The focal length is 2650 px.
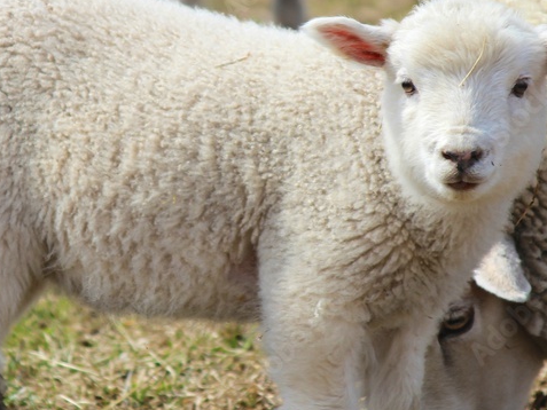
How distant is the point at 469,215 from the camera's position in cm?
636

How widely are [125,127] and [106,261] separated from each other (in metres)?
0.34

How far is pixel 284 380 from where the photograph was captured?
6.41 meters

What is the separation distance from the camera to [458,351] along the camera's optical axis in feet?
25.2

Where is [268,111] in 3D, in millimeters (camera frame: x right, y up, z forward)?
(-11, 234, 6638)

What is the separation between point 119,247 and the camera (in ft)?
21.9

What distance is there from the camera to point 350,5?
14701 millimetres

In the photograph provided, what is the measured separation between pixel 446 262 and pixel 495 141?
0.64 metres

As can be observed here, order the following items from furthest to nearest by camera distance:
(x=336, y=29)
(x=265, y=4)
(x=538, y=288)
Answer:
(x=265, y=4) > (x=538, y=288) > (x=336, y=29)

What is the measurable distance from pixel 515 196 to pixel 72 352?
3.23m

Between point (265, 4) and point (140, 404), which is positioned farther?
point (265, 4)

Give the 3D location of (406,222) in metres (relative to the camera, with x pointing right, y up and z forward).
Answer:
(0.32, -0.04, 6.34)

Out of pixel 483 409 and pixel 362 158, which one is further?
pixel 483 409

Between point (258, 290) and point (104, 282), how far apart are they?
419 millimetres

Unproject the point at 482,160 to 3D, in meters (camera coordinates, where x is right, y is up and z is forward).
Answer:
(0.46, 0.10, 5.81)

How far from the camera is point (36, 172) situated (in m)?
6.71

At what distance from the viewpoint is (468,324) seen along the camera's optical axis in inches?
300

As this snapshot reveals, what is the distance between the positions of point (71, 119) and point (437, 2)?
3.30 feet

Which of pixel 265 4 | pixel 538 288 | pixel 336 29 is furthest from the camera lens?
pixel 265 4

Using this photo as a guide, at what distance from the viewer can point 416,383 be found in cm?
676

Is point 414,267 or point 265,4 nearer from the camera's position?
point 414,267

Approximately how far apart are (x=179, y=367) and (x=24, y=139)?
2515 mm

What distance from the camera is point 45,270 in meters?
6.96
